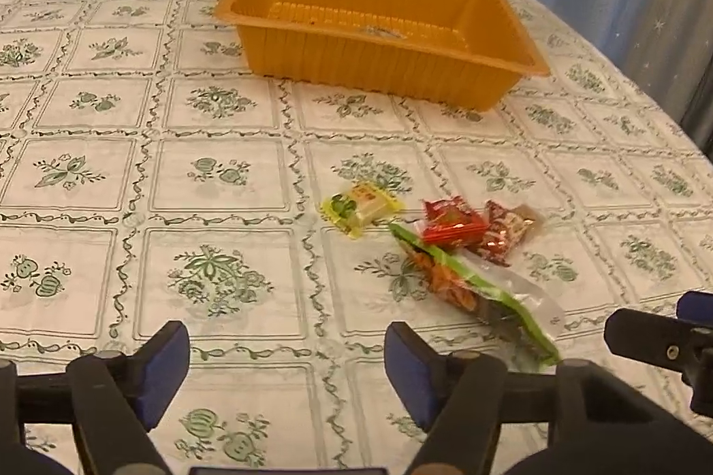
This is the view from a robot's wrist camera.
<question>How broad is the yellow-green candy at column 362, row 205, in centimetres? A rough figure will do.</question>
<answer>About 3 centimetres</answer>
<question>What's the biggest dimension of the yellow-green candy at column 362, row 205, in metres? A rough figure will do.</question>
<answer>About 0.04 metres</answer>
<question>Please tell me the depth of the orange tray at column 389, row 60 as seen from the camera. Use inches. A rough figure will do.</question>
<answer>About 15 inches</answer>
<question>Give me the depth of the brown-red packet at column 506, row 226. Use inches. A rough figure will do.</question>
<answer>About 11 inches</answer>
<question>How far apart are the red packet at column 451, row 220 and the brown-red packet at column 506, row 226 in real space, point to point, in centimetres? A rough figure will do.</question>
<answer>About 4 centimetres</answer>
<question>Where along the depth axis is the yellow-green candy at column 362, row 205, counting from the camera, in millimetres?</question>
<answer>About 301 millimetres</answer>
